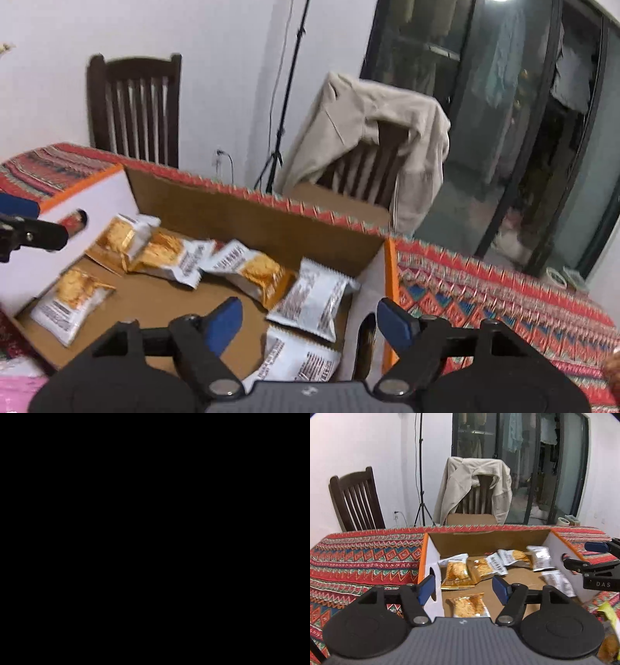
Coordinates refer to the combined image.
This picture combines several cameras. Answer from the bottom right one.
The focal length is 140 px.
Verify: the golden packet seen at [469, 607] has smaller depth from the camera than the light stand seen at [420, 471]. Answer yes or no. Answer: yes
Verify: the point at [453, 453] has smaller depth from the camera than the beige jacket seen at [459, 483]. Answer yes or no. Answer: no
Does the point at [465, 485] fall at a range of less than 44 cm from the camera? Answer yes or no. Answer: no
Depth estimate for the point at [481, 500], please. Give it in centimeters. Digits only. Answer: 111
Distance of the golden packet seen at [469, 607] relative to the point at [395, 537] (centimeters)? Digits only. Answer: 31
